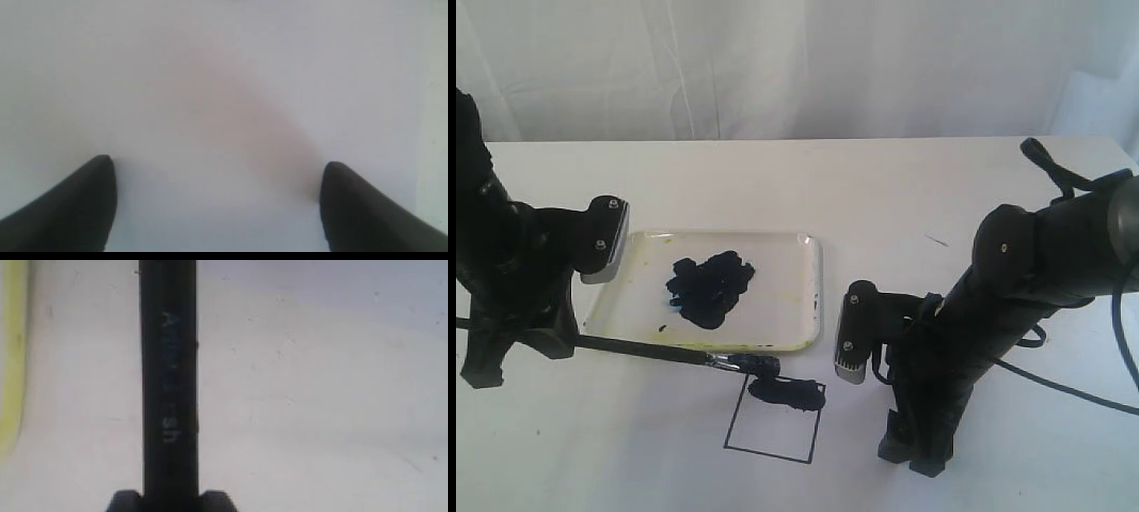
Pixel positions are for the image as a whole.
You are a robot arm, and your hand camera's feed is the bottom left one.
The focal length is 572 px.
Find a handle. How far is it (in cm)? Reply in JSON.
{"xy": [168, 335], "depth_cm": 10.7}
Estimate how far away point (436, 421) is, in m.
0.195
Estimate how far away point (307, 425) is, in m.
0.198
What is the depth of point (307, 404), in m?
0.196
